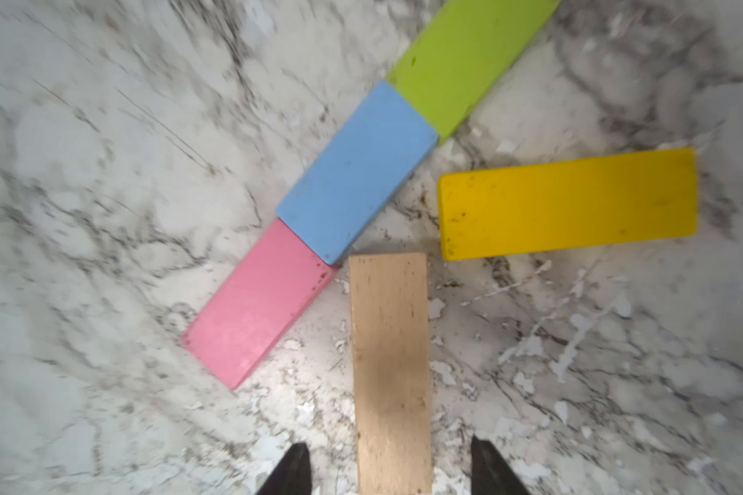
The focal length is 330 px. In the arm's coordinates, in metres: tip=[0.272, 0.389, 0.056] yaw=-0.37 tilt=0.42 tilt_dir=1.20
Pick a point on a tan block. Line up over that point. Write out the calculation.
Tan block: at (390, 371)
Going straight down, the gripper lands at: (383, 412)
Gap right in the picture ≈ 0.003 m
Gap up in the picture ≈ 0.015 m
Picture right, in the arm's axes = (cos(yaw), sin(yaw)) = (cos(-0.37), sin(-0.37)) = (0.932, -0.362)
Picture up, in the arm's axes = (-sin(yaw), cos(yaw)) = (0.362, 0.932)
Move = gap right * picture right + gap up * picture up = 0.003 * (0.932, -0.362) + 0.015 * (0.362, 0.932) = (0.008, 0.013) m
Goal = tip + move = (0.272, 0.389) + (0.008, 0.013) = (0.280, 0.402) m
Length of the move = sqrt(0.008^2 + 0.013^2) = 0.015 m
Lined up before moving (within 0.02 m)? 0.015 < 0.02, so yes
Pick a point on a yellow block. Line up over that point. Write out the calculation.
Yellow block: at (568, 203)
Going straight down, the gripper lands at: (383, 412)
Gap right in the picture ≈ 0.067 m
Gap up in the picture ≈ 0.074 m
Picture right, in the arm's axes = (cos(yaw), sin(yaw)) = (cos(-0.37), sin(-0.37)) = (0.932, -0.362)
Picture up, in the arm's axes = (-sin(yaw), cos(yaw)) = (0.362, 0.932)
Move = gap right * picture right + gap up * picture up = 0.067 * (0.932, -0.362) + 0.074 * (0.362, 0.932) = (0.089, 0.045) m
Goal = tip + move = (0.272, 0.389) + (0.089, 0.045) = (0.361, 0.434) m
Length of the move = sqrt(0.089^2 + 0.045^2) = 0.100 m
Lined up before moving (within 0.02 m)? 0.100 >= 0.02, so no
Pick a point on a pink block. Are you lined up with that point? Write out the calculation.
Pink block: at (259, 309)
Going straight down, the gripper lands at: (383, 412)
Gap right in the picture ≈ -0.046 m
Gap up in the picture ≈ 0.037 m
Picture right, in the arm's axes = (cos(yaw), sin(yaw)) = (cos(-0.37), sin(-0.37)) = (0.932, -0.362)
Picture up, in the arm's axes = (-sin(yaw), cos(yaw)) = (0.362, 0.932)
Move = gap right * picture right + gap up * picture up = -0.046 * (0.932, -0.362) + 0.037 * (0.362, 0.932) = (-0.029, 0.051) m
Goal = tip + move = (0.272, 0.389) + (-0.029, 0.051) = (0.243, 0.440) m
Length of the move = sqrt((-0.029)^2 + 0.051^2) = 0.059 m
Lined up (within 0.02 m)? 0.059 >= 0.02, so no
